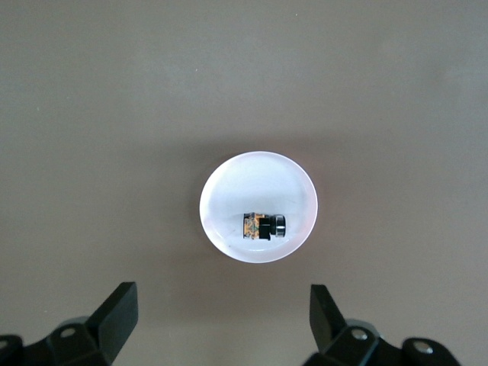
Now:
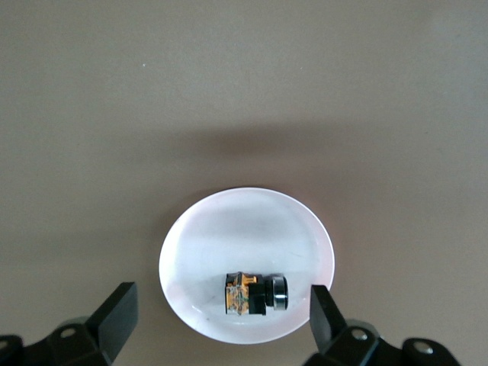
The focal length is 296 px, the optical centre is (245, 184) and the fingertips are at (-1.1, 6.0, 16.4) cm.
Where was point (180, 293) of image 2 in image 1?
[212, 226]
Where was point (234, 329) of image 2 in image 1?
[248, 253]
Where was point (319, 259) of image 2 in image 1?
[307, 205]
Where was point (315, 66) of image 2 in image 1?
[307, 73]
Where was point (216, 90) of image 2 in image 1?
[242, 87]
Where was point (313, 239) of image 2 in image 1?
[304, 192]
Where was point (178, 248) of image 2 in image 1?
[212, 193]
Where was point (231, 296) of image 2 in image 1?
[247, 226]
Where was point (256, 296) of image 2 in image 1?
[264, 225]
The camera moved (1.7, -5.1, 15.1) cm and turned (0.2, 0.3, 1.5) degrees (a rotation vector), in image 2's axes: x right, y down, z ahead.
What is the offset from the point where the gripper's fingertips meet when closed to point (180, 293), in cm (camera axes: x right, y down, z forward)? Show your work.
Same point in image 1: (212, 226)
Lens distortion: small
Without the rotation = (212, 226) rotated by (-0.2, -0.3, -1.5) degrees = (212, 228)
Disparity in y = 228 - 293 = -65 px
Pixels from centre = 228 - 184 = 44 px
Depth = (focal length × move down - pixels from centre × move ahead) / disparity = (296 × (-5.1) - 44 × 15.1) / (-65) = (-1509.6 - 664.4) / (-65) = -2174 / (-65) = 33.4 cm
Right of the camera = (x - centre x) × depth / focal length = (180 - 245) × 33.4 / 296 = -7.3 cm
Down from the camera = (y - centre y) × depth / focal length = (293 - 184) × 33.4 / 296 = 12.3 cm
Offset = (right, down, depth) - fingertips = (-7.3, 12.3, 33.4) - (-1.1, 6.0, 16.4) = (-6.2, 6.3, 17.0) cm
Would the fingertips close on that exact spot? no
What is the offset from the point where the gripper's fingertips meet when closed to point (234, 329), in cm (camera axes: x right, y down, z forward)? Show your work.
Same point in image 1: (248, 253)
Lens distortion: small
Without the rotation = (248, 253) rotated by (-0.2, -0.3, -1.5) degrees = (248, 254)
Disparity in y = 254 - 329 = -75 px
Pixels from centre = 254 - 184 = 70 px
Depth = (focal length × move down - pixels from centre × move ahead) / disparity = (296 × (-5.1) - 70 × 15.1) / (-75) = (-1509.6 - 1057) / (-75) = -2566.6 / (-75) = 34.2 cm
Right of the camera ≈ -1.3 cm
Down from the camera ≈ 17.0 cm
Offset = (right, down, depth) - fingertips = (-1.3, 17.0, 34.2) - (-1.1, 6.0, 16.4) = (-0.2, 11.0, 17.8) cm
Would the fingertips close on that exact spot? no
